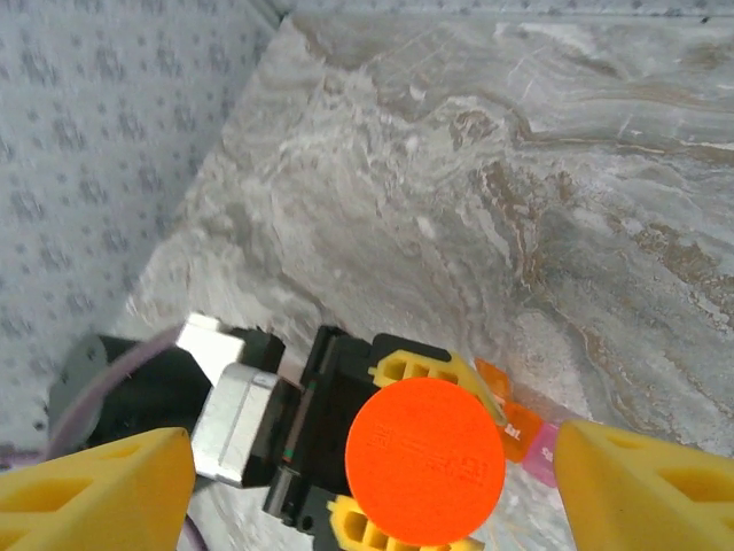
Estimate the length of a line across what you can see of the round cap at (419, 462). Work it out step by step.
Real size: about 4.8 cm
Endpoints: (345, 462), (504, 462)
Apparent size = 504 - 345 = 159 px
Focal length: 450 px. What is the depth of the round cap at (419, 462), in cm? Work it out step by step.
Depth = focal length * real size / apparent size = 450 * 4.8 / 159 = 13.6 cm
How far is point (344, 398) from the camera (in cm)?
22.9
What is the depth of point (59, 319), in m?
0.706
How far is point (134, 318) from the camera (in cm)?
68.6
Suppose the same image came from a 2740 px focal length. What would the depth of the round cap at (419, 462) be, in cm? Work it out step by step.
Depth = focal length * real size / apparent size = 2740 * 4.8 / 159 = 82.7 cm
